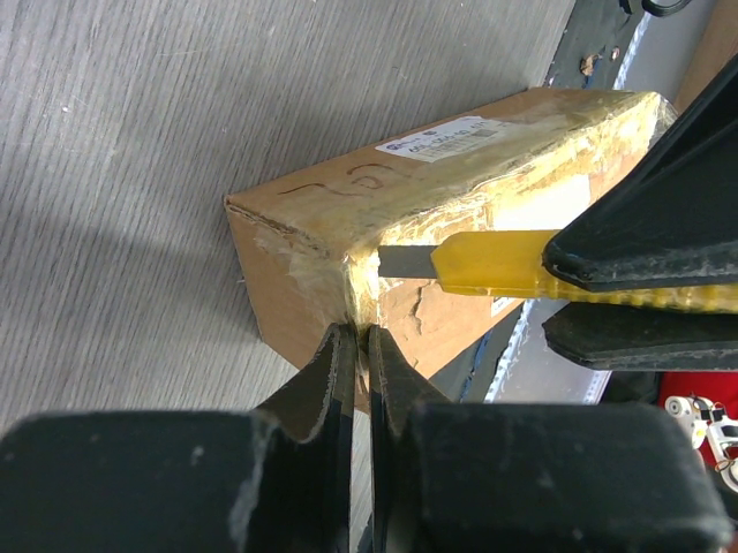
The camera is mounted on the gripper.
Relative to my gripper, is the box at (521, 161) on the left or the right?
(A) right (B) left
A
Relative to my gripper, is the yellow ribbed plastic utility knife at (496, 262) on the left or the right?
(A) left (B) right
B
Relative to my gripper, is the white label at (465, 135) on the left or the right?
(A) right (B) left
A
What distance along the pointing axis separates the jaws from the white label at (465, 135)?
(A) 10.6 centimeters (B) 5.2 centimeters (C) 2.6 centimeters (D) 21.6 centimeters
A
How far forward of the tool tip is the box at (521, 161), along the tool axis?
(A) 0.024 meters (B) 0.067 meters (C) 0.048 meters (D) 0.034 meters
B
